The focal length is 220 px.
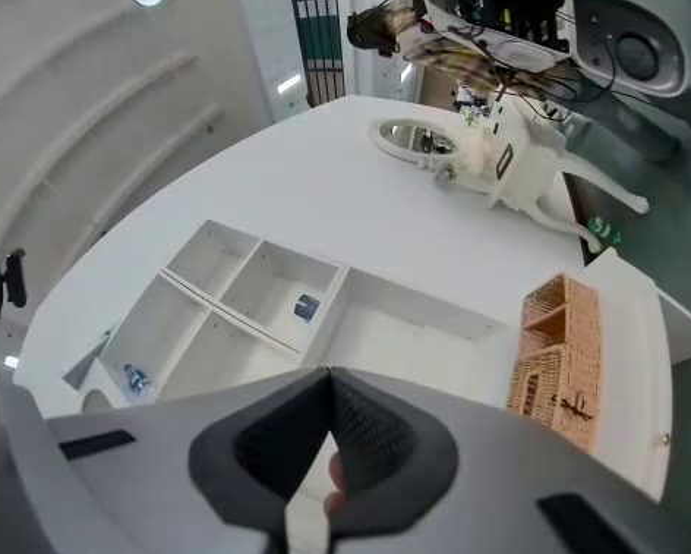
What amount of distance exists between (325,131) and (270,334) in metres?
1.521

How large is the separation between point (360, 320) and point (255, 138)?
1623 mm

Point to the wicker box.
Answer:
(561, 364)

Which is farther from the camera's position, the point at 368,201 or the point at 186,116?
the point at 186,116

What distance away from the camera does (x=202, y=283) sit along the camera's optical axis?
0.863 m

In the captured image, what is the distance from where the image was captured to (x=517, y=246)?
0.904 meters

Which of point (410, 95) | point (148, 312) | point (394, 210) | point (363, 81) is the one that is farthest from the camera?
point (410, 95)

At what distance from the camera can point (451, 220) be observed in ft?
3.268

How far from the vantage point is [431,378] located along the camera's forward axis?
0.712 m

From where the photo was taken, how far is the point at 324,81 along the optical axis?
306.6 centimetres

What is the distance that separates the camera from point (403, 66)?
3746 mm

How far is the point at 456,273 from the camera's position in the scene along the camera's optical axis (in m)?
0.858

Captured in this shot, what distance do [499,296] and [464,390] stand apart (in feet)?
1.274

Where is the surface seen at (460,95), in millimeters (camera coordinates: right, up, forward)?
(3409, 5150, 4882)

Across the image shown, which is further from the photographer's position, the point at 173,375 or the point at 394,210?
the point at 394,210

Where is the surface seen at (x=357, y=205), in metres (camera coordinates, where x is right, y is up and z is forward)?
(0.063, 0.350, 1.056)

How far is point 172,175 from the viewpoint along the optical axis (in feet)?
11.828

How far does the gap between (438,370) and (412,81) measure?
6684mm
